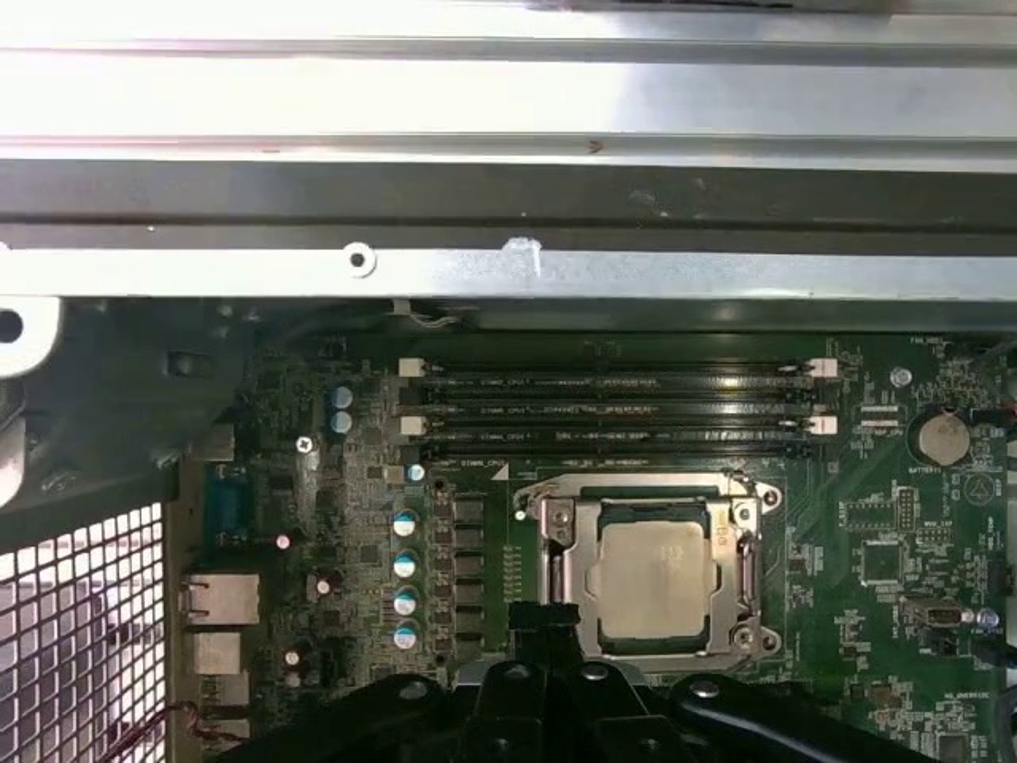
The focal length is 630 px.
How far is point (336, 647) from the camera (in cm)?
23.6
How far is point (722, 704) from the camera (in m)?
0.10
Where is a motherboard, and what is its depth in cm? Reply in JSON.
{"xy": [768, 507], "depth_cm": 24.2}
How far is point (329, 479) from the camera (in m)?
0.24
